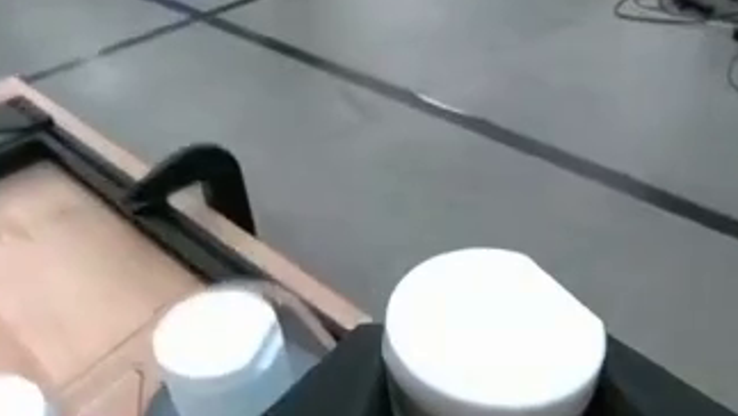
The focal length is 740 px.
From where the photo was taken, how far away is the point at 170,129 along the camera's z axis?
2.410m

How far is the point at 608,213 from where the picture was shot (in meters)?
1.882

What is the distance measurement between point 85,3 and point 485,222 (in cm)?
236.9

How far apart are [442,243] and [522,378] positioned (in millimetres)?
1755

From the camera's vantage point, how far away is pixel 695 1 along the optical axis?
2.975 metres

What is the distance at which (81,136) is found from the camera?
56.1 cm

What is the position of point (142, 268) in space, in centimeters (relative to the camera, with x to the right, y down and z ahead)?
(-13.5, 3.7, 45.1)

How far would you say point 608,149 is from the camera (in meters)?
2.129

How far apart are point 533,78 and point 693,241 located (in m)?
0.955

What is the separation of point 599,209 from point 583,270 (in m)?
0.255

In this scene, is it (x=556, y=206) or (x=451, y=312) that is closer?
(x=451, y=312)

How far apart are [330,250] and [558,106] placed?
0.967m

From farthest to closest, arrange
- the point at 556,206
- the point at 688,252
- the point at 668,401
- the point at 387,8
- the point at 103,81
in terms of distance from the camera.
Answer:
1. the point at 387,8
2. the point at 103,81
3. the point at 556,206
4. the point at 688,252
5. the point at 668,401

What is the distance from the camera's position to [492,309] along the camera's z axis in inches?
3.58

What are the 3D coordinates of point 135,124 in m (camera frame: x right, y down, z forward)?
(-0.753, -0.269, 2.457)

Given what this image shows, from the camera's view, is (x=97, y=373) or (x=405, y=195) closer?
(x=97, y=373)

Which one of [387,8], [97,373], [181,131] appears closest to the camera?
[97,373]

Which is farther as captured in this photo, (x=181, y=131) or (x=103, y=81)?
(x=103, y=81)

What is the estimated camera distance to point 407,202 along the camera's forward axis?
198.6cm

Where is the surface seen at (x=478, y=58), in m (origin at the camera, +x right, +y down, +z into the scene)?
(0.402, -0.541, 2.690)

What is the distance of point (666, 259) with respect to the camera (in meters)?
1.714

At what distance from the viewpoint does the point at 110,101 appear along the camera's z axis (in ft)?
8.498
